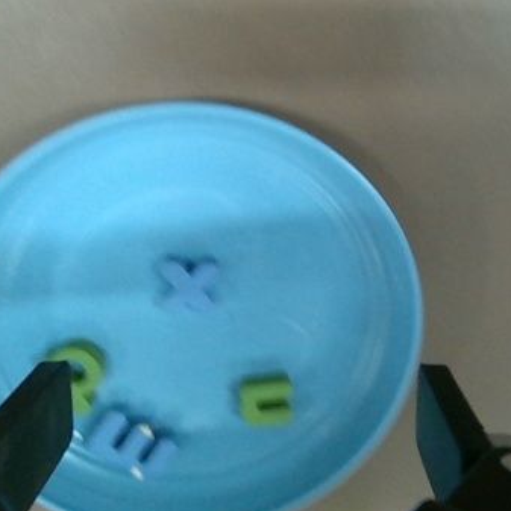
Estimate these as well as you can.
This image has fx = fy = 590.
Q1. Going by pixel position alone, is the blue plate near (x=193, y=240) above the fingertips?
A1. yes

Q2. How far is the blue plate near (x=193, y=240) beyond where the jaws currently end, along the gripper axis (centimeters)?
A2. 9.4

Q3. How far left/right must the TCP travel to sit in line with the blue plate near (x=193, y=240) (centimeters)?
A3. left by 2.8

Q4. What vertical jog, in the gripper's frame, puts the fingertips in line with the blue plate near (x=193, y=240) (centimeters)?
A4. up by 2.6

